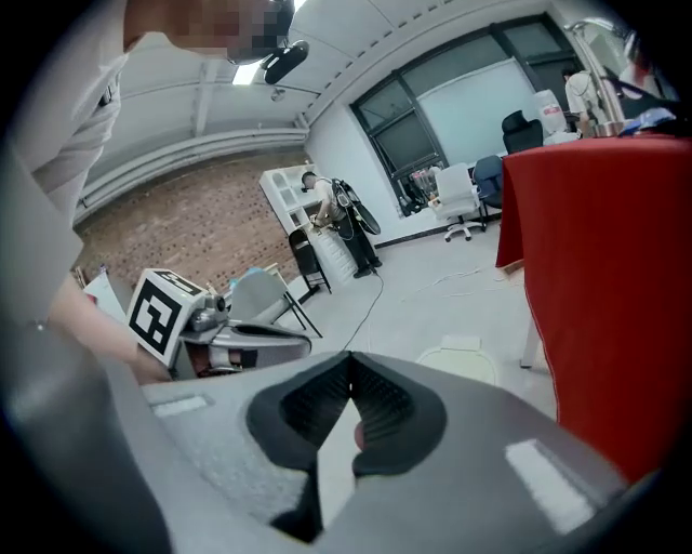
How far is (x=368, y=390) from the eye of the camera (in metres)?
0.091

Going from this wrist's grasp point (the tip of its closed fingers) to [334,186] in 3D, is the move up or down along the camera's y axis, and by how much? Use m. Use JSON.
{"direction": "up", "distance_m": 1.057}

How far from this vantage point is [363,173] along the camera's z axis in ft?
7.928

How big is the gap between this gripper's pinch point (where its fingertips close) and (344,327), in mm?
1322

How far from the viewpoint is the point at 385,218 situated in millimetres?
2646

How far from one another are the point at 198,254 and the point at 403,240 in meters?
2.954

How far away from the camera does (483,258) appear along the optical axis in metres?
1.194

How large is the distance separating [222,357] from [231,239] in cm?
221.6

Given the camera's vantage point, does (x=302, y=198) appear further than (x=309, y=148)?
No

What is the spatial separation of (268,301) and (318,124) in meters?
3.046

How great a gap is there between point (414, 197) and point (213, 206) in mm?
2968

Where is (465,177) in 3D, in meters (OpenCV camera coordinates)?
(1.402, -1.121, 1.581)

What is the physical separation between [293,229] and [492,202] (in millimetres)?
2339

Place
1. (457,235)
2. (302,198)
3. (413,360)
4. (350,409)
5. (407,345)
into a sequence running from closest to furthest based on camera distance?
(350,409) → (413,360) → (407,345) → (457,235) → (302,198)

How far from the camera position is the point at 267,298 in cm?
105.2

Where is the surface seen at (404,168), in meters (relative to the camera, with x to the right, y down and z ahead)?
(0.879, -1.637, 2.296)

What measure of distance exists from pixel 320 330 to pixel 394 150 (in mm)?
2826

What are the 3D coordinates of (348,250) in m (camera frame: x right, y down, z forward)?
(-0.020, -0.279, 2.280)

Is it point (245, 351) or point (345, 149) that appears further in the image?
point (345, 149)

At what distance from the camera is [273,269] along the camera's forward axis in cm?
163.3

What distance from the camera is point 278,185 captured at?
81.28 inches

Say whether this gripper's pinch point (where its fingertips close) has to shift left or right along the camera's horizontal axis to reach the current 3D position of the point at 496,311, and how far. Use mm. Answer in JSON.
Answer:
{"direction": "right", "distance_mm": 844}

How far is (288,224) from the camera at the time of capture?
220.0cm

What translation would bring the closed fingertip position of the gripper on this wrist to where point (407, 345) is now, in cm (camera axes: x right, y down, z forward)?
(34.4, 39.5, 78.0)

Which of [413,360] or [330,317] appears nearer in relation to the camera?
[413,360]

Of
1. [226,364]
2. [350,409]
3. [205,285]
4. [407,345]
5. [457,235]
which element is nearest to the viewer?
[226,364]

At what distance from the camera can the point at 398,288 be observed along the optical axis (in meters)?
1.503
